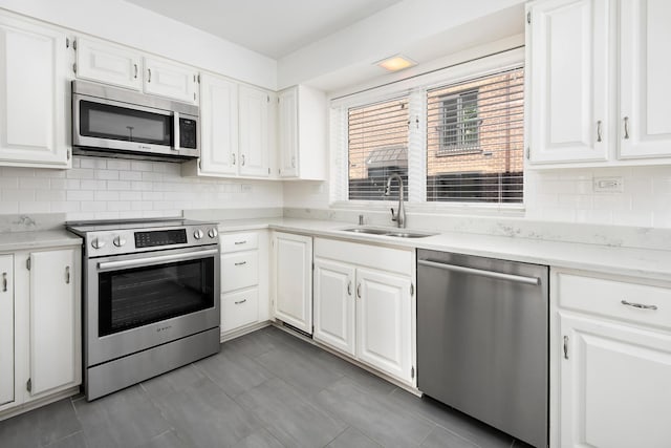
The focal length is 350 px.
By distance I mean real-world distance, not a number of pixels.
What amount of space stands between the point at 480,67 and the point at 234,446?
2736 millimetres

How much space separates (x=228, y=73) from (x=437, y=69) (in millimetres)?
1798

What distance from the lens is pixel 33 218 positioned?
2.38m

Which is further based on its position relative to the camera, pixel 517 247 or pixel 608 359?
pixel 517 247

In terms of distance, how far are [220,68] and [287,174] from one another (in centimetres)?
110

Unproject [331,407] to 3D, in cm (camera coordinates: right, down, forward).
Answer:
(-2, 106, 201)

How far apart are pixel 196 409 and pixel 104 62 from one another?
234cm

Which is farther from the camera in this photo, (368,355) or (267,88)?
(267,88)

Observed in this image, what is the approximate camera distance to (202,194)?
10.8 feet

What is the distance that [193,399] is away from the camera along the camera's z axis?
6.83 ft

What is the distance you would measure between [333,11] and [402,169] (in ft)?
4.31

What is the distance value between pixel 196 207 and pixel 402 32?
2289 millimetres

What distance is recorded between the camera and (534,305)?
5.22 ft

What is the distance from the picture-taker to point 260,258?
3117 mm

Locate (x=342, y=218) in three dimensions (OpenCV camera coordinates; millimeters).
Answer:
(66, -51, 3354)

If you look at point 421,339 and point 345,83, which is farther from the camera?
point 345,83

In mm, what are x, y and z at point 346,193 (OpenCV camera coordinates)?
(111, -306, 3477)

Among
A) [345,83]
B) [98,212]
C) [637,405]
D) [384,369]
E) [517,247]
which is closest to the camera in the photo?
[637,405]

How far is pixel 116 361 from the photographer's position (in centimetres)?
216

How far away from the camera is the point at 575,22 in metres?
1.70

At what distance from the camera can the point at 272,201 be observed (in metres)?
3.90

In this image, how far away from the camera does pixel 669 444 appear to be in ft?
4.30

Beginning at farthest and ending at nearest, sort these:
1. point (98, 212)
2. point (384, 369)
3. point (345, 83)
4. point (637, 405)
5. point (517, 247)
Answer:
point (345, 83) → point (98, 212) → point (384, 369) → point (517, 247) → point (637, 405)
